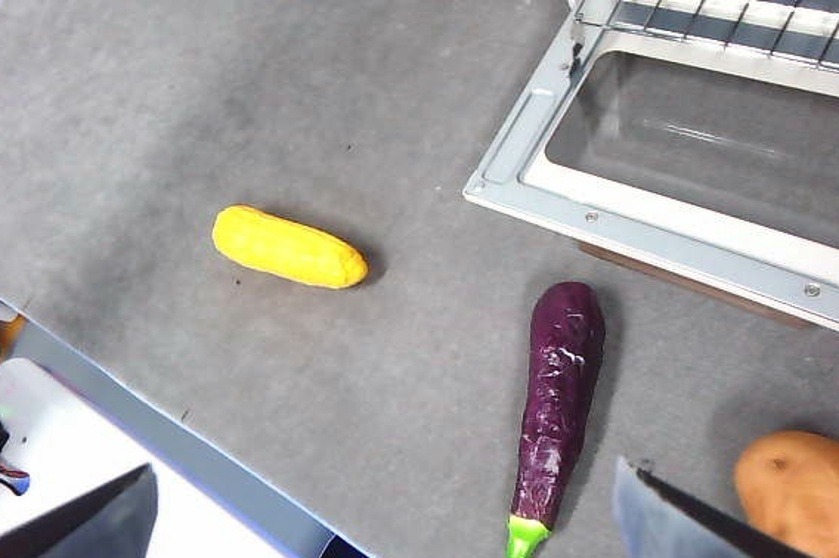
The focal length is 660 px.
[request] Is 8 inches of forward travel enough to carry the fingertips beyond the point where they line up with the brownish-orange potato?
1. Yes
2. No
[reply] 1.
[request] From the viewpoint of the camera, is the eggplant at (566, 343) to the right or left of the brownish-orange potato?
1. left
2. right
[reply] 1.
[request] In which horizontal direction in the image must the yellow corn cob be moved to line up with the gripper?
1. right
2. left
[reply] 1.
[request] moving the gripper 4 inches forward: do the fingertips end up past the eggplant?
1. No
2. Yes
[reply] 1.
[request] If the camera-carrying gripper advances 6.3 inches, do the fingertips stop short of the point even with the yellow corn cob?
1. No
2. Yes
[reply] 2.
